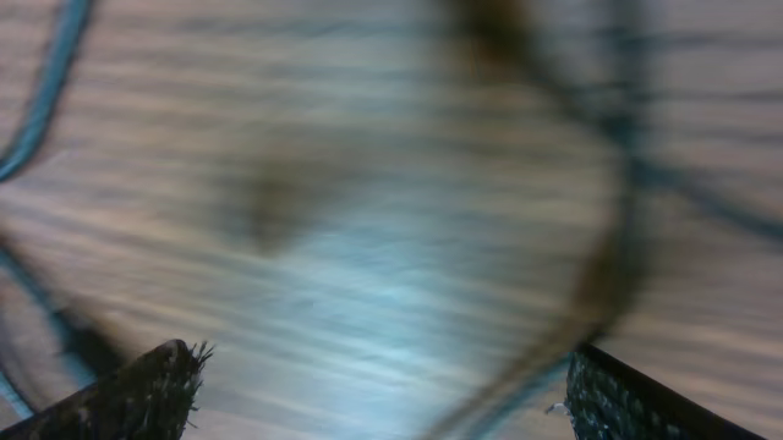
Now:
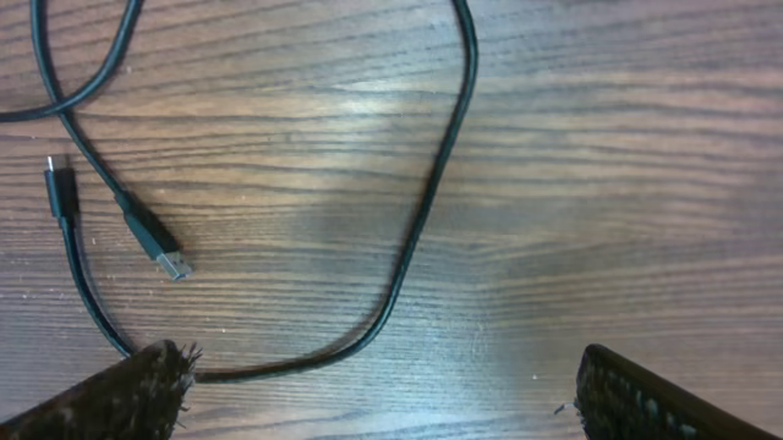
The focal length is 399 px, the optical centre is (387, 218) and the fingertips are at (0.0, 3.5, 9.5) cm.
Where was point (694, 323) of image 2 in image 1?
out of view
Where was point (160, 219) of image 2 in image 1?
[108, 342]
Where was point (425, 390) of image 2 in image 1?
out of view
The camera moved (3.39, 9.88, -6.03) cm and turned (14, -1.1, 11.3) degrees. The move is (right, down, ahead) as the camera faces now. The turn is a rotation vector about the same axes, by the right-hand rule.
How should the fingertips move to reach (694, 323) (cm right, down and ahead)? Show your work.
Match in image 1: out of view, so can't triangulate
Estimated depth ≈ 18.1 cm
Right of the camera ≈ 14.1 cm
Down from the camera ≈ 4.8 cm
From the fingertips = (right, down, depth) - fingertips = (14.1, 4.8, 18.1) - (0.0, 3.5, 9.5) = (14.1, 1.3, 8.6) cm
Between the fingers? no
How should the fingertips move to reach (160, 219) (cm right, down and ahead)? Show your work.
Match in image 1: (108, 342)
Lens distortion: small
Without the rotation = (108, 342) rotated by (-14, 1.1, -11.3) degrees = (126, 518)
Parallax in y = 518 - 219 = 299 px
Pixels from centre = 518 - 218 = 300 px
Depth = (focal length × move down - pixels from centre × move ahead) / parallax = (399 × 9.88 - 300 × (-6.03)) / 299 = (3942.12 - (-1809)) / 299 = 5751.12 / 299 = 19.2 cm
Right of the camera = (x - centre x) × depth / focal length = (160 - 387) × 19.2 / 399 = -10.9 cm
Down from the camera = (y - centre y) × depth / focal length = (219 - 218) × 19.2 / 399 = 0.0 cm
From the fingertips = (right, down, depth) - fingertips = (-10.9, 0.0, 19.2) - (0.0, 3.5, 9.5) = (-10.9, -3.5, 9.7) cm
Between the fingers? no
